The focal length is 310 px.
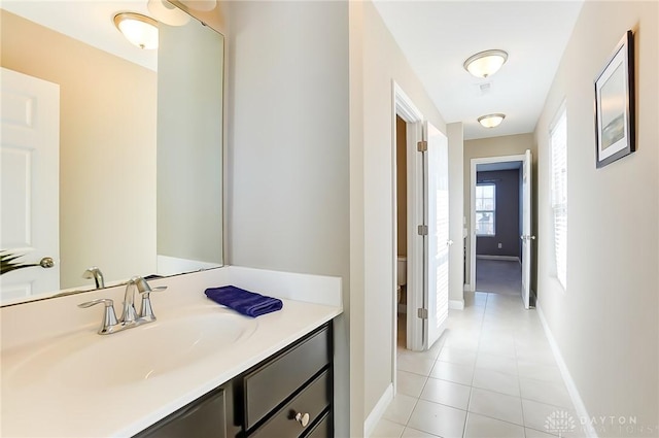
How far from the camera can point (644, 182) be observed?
1103mm

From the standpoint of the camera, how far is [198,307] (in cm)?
126

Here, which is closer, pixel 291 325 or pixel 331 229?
pixel 291 325

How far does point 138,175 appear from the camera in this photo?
1.28 metres

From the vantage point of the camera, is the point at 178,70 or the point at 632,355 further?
the point at 178,70

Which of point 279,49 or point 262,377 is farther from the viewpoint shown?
point 279,49

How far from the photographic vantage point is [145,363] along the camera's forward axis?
100 cm

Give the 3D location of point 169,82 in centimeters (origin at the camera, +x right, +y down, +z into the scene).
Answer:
(-73, -62, 140)

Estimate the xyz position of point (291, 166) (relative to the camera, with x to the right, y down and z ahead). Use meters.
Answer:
(-0.17, -0.24, 1.41)

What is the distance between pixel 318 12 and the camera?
136 cm

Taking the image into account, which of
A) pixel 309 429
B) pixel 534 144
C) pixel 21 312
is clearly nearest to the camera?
pixel 21 312

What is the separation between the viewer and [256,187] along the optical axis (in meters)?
1.50

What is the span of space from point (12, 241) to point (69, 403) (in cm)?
60

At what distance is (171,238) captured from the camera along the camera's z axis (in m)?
1.39

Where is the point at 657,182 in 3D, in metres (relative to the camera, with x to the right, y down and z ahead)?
(1.06, -0.12, 1.00)

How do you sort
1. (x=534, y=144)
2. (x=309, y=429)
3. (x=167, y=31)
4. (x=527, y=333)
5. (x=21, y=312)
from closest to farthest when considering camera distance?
1. (x=21, y=312)
2. (x=309, y=429)
3. (x=167, y=31)
4. (x=527, y=333)
5. (x=534, y=144)

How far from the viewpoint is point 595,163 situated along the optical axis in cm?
163

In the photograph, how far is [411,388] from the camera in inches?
86.3

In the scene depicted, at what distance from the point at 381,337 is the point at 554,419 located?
1.12 m

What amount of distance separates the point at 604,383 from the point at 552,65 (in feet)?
7.71

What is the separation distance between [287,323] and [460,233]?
3.49 meters

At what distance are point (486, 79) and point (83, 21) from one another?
2915 mm

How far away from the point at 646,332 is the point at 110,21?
2.30 m
